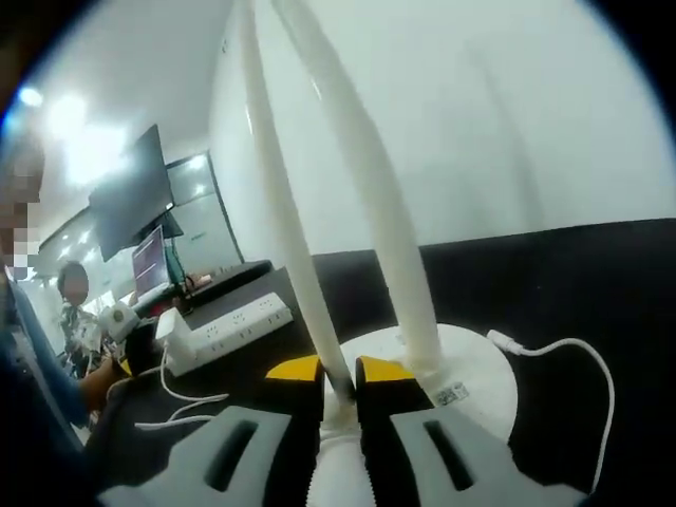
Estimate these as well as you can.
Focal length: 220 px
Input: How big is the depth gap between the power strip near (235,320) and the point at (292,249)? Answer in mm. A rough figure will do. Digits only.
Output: 194
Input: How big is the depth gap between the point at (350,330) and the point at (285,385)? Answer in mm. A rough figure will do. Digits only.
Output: 145
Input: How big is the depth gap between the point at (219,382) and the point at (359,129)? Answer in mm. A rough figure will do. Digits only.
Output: 106
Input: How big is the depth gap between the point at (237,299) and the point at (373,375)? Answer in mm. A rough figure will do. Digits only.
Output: 483
